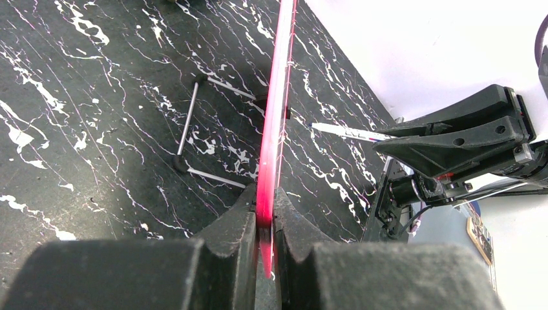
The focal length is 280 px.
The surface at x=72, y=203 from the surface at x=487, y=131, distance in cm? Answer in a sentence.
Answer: The distance is about 39.9 centimetres.
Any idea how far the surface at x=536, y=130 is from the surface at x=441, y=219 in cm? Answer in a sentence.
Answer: I'd say 61.7 centimetres.
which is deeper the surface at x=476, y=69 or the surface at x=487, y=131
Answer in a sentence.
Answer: I think the surface at x=476, y=69.
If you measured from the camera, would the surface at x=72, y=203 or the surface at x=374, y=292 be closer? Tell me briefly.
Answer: Going with the surface at x=374, y=292.
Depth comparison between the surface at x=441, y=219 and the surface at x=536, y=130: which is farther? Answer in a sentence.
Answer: The surface at x=441, y=219 is further away.
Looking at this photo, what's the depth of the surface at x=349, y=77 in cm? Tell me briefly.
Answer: Depth: 71.7 centimetres.
